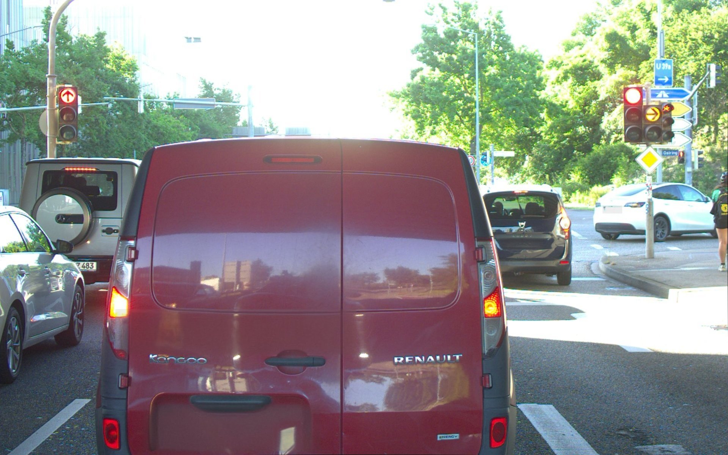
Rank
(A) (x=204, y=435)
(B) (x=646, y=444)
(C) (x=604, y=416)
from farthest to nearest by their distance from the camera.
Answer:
(C) (x=604, y=416), (B) (x=646, y=444), (A) (x=204, y=435)

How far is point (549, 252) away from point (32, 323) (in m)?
11.1

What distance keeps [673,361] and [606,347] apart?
1105mm

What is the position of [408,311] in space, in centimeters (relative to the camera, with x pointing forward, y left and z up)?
(507, -18, -34)

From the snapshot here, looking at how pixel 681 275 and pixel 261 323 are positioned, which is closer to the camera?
pixel 261 323

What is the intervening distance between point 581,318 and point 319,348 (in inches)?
444

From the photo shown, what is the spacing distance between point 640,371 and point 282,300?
685 cm

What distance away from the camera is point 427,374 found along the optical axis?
16.7 ft

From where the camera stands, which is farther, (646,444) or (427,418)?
(646,444)

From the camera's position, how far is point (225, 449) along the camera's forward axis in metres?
5.04

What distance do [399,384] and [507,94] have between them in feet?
217

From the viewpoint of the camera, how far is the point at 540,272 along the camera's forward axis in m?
20.3

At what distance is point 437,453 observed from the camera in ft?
16.6

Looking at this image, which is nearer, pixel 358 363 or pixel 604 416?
pixel 358 363

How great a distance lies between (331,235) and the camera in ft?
16.7

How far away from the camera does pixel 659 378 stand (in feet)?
35.9

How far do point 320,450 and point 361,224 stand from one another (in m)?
0.89

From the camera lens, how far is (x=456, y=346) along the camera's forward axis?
5119 millimetres

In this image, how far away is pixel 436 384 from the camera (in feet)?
16.7

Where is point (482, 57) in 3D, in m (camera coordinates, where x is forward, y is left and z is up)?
(70.77, -6.59, 8.94)

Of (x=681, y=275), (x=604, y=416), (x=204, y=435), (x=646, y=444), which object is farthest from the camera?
(x=681, y=275)

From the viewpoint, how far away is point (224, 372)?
5085 mm

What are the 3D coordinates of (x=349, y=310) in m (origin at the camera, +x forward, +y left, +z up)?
(5.05, 0.05, -0.34)
